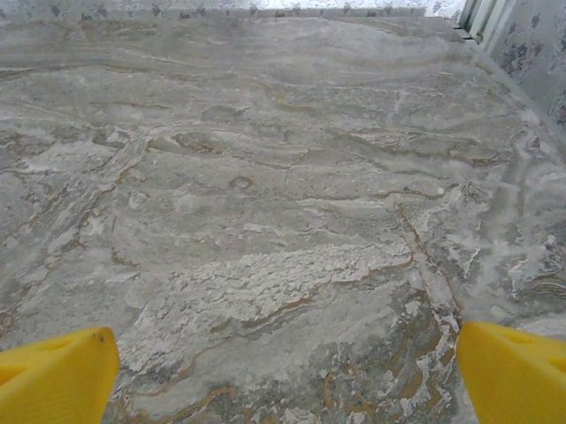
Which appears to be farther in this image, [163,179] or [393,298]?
[163,179]

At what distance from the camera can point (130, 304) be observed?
162 mm

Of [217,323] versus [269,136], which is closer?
[217,323]

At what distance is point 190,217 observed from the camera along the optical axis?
0.644 feet

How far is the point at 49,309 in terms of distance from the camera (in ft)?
0.521

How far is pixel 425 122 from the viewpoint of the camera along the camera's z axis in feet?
0.858

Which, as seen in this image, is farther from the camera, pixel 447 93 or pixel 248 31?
pixel 248 31

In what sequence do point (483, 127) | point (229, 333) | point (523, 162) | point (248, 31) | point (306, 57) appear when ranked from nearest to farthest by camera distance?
1. point (229, 333)
2. point (523, 162)
3. point (483, 127)
4. point (306, 57)
5. point (248, 31)

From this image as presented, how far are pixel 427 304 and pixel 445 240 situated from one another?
0.140 feet

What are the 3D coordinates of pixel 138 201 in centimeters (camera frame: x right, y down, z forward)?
(-8.6, -0.6, 20.4)

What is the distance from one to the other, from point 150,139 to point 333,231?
0.476 ft

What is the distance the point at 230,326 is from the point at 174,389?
0.033 metres

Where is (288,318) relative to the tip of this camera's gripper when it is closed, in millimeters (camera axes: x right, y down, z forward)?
(1, 13, 66)

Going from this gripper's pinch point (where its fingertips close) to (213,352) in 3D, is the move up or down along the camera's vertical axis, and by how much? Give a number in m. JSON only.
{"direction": "down", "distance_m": 0.025}

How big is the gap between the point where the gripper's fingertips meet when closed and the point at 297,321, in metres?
0.067

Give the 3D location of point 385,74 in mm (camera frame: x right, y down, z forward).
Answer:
(91, -124, 308)

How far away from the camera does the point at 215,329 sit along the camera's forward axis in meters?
0.155

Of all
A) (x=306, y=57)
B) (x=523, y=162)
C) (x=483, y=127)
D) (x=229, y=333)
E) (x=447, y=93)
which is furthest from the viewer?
(x=306, y=57)

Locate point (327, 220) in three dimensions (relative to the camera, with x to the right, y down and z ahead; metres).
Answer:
(0.025, 0.005, 0.197)

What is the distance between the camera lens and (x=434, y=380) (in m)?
0.143

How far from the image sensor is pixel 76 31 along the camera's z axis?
35.5 cm

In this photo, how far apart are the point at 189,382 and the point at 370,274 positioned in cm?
9.7

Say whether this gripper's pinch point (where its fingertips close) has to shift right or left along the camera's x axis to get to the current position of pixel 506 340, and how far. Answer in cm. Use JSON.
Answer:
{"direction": "right", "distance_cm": 4.9}

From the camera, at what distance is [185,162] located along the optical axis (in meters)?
0.226

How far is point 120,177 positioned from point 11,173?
0.231ft

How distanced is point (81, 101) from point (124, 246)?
0.157 meters

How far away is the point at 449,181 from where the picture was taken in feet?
0.722
